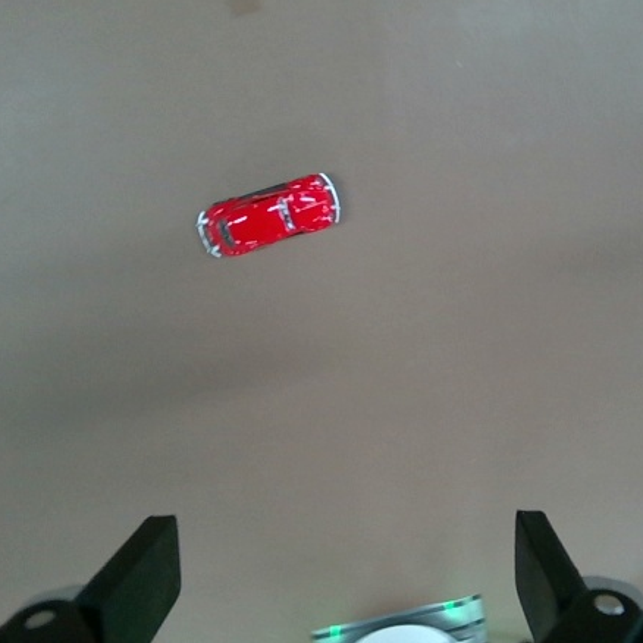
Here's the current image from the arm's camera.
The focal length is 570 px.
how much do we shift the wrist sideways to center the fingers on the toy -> left by 8.2 cm
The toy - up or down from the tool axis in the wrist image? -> up
